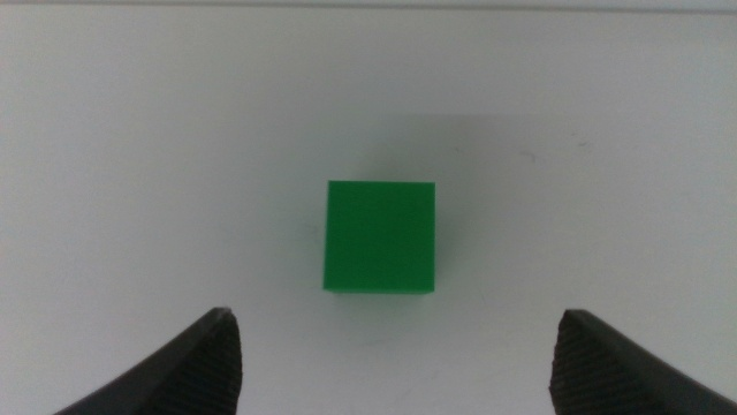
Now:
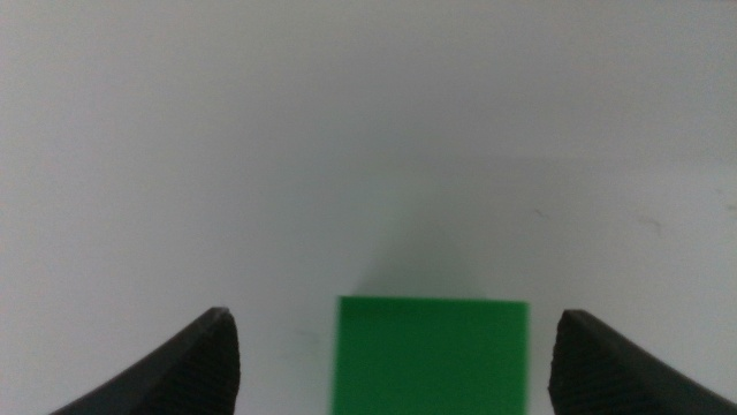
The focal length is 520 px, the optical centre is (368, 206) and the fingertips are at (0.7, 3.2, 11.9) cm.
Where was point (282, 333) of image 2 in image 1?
[294, 226]
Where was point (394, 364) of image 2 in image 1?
[365, 222]
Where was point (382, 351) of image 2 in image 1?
[358, 215]
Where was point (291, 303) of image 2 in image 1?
[300, 207]
